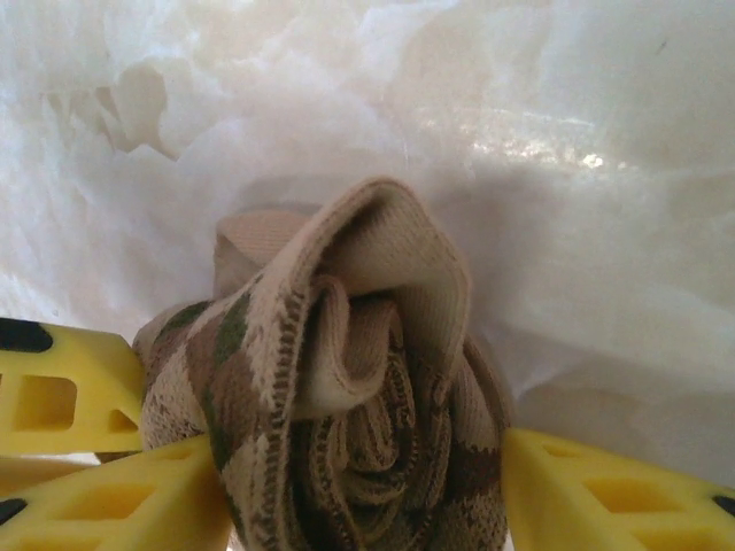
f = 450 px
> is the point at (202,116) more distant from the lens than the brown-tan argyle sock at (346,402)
yes
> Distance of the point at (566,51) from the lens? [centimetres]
7.4 cm
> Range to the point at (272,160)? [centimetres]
11.5 cm
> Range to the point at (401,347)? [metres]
0.086 m
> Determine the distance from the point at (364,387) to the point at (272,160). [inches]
2.7 in
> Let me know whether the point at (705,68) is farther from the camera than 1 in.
yes
